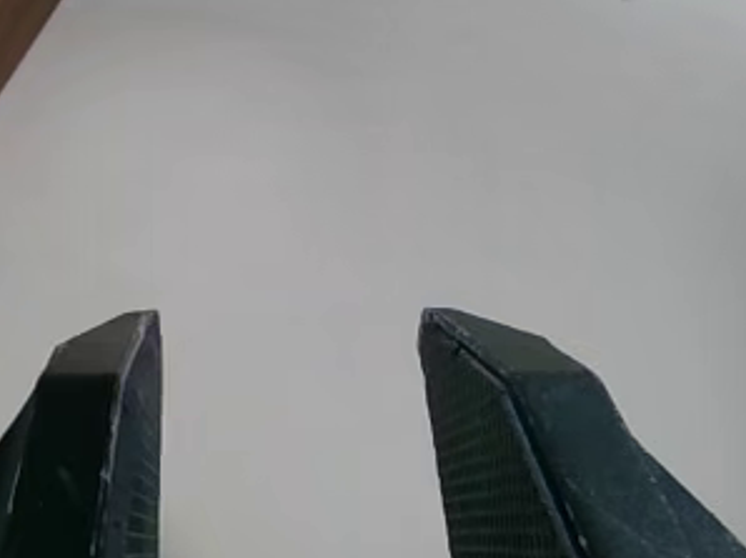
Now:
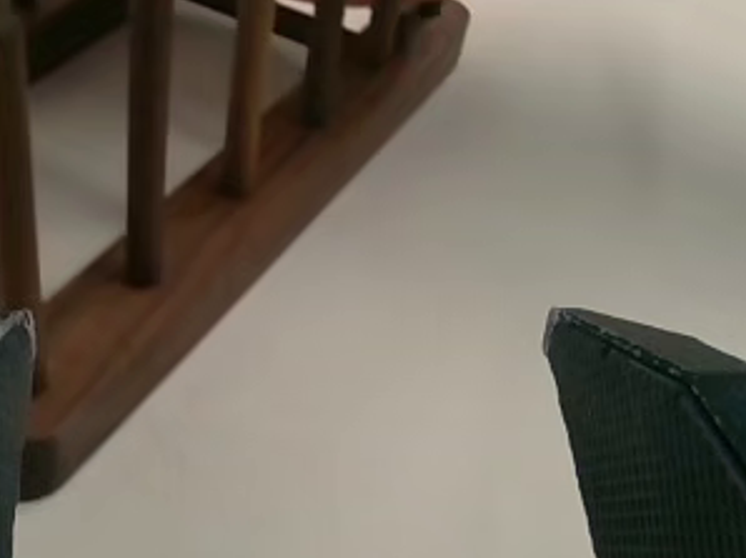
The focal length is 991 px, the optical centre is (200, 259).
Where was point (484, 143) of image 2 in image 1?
[134, 48]
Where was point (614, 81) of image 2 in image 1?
out of view
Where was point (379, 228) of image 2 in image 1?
[7, 202]
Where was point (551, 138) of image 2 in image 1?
[217, 19]
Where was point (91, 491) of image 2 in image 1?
out of view
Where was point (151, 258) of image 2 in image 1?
out of view
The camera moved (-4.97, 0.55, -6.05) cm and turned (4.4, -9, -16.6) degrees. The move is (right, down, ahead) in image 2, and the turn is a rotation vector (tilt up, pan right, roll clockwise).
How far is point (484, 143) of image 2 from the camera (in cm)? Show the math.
Match in image 1: (134, 48)
Lens distortion: small
Corrected for the turn = (134, 48) rotated by (-4.4, 9, 16.6) degrees = (340, 137)
Parallax in x = 340 - 484 = -144 px
Pixels from centre = 340 - 200 = 140 px
Depth = (focal length * move right - pixels from centre * move ahead) / parallax = (991 * (-4.97) - 140 * (-6.05)) / (-144) = (-4925.27 - (-847)) / (-144) = -4078.27 / (-144) = 28.3 cm
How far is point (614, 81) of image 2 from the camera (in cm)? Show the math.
Match in image 1: out of view, so can't triangulate
Estimated depth ~ 30.6 cm
